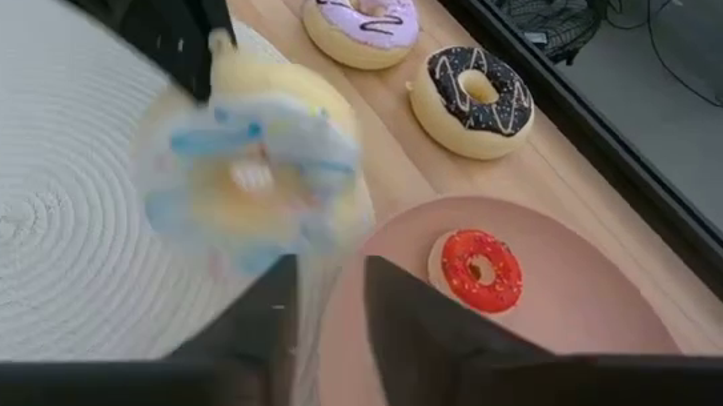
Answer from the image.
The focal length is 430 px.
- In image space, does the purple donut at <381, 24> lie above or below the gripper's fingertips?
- above
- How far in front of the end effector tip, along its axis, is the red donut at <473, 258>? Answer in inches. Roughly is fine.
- 4 inches
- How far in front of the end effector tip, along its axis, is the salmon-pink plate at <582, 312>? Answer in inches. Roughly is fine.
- 4 inches
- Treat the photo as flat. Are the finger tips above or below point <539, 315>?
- above
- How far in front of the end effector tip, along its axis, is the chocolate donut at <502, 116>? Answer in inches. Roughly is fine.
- 7 inches
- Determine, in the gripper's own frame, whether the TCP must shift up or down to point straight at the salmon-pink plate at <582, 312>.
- down
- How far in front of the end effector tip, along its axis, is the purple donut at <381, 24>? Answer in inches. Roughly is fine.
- 8 inches
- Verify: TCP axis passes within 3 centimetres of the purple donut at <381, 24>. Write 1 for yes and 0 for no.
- 0
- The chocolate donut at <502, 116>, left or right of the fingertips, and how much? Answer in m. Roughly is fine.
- 0.12 metres right
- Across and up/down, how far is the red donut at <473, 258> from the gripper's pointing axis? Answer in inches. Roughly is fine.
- 3 inches right / 2 inches down
